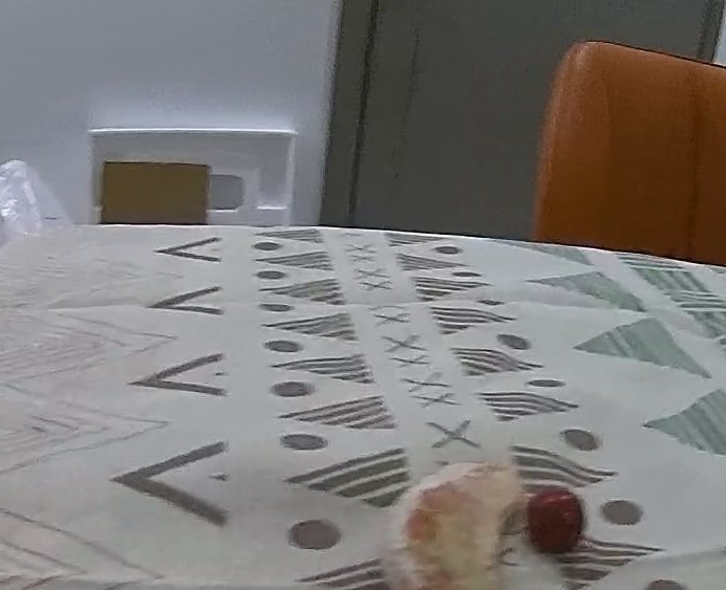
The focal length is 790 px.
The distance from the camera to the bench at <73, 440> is 30.4 centimeters.
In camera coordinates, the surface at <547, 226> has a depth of 75.0 centimeters.
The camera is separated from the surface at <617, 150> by 79.6 centimeters.
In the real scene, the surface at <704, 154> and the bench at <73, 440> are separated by 80.1 centimeters, point to point.
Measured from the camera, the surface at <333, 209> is 181.1 centimeters away.
